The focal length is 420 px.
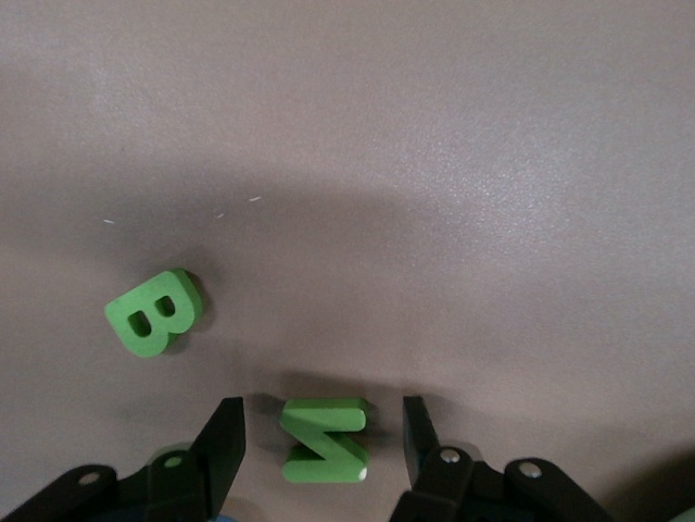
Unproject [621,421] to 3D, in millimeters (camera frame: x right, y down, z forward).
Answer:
(101, 59, 155)

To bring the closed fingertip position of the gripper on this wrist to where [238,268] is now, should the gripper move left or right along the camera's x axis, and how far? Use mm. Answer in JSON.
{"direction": "left", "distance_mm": 30}

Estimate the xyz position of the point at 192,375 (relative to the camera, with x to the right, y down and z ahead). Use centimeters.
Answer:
(-6.0, 4.3, 16.0)

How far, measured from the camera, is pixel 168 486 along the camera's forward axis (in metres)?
0.101

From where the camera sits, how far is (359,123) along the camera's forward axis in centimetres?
14.5

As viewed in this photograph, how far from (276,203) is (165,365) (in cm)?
7.6

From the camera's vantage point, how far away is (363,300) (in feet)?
0.503

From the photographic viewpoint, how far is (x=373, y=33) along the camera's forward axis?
14.1 centimetres

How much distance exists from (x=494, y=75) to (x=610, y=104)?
0.133 ft

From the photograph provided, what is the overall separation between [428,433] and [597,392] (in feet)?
0.240

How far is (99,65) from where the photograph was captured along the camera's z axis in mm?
147

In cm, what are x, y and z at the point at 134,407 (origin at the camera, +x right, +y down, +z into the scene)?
(-8.4, 5.6, 16.3)

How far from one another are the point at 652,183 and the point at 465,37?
0.081m

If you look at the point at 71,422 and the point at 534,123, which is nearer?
the point at 534,123

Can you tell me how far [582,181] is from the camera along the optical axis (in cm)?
14.4

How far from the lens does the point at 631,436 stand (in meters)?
0.155

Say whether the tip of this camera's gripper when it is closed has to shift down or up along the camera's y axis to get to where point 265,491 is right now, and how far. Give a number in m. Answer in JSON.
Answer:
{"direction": "down", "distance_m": 0.031}

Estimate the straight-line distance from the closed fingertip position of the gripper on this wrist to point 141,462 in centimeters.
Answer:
7.5

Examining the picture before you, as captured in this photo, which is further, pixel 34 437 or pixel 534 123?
pixel 34 437

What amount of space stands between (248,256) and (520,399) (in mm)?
114

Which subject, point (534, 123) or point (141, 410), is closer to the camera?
point (534, 123)

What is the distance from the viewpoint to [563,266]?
149 mm

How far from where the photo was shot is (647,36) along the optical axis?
138 mm

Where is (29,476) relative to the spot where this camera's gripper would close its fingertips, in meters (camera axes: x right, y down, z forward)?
(-0.119, 0.027, 0.005)

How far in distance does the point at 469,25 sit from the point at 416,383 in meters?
0.126
